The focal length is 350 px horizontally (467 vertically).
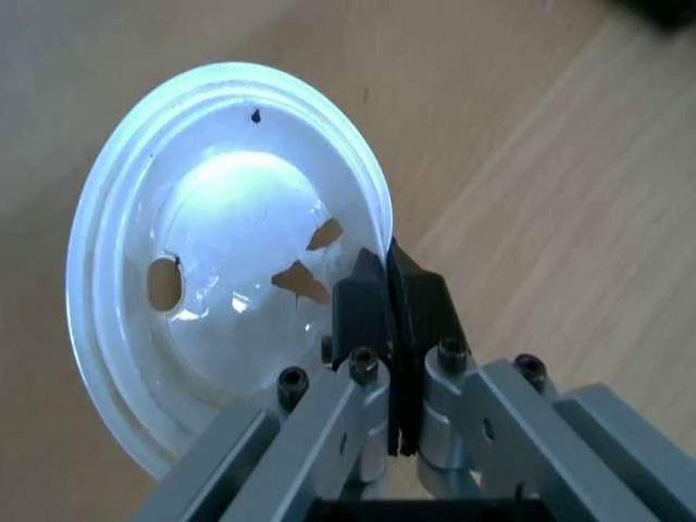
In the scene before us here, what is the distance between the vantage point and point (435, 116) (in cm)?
18.9

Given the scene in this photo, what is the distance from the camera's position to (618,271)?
0.166 metres

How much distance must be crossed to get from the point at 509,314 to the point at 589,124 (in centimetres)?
10.5

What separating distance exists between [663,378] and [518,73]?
0.450 ft

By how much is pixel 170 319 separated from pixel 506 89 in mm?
196

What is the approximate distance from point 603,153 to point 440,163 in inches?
3.60

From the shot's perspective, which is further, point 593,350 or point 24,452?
point 593,350

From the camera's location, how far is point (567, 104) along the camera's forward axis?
0.196 m

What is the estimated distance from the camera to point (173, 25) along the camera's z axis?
201 millimetres

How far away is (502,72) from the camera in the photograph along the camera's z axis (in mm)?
202

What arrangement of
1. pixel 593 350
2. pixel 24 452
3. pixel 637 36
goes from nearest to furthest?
pixel 24 452, pixel 593 350, pixel 637 36

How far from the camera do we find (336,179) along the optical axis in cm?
14.9

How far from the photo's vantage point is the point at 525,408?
7.1cm

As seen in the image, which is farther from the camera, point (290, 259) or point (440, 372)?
point (290, 259)

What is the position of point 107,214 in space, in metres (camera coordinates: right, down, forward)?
(-0.091, -0.014, 0.134)

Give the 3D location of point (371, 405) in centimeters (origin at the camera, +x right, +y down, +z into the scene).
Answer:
(0.7, 2.6, 8.5)

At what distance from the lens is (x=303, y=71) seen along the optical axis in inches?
7.66

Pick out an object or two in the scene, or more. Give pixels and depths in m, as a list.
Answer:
- disc (218, 262): 0.151 m
- floor (522, 218): 0.173 m
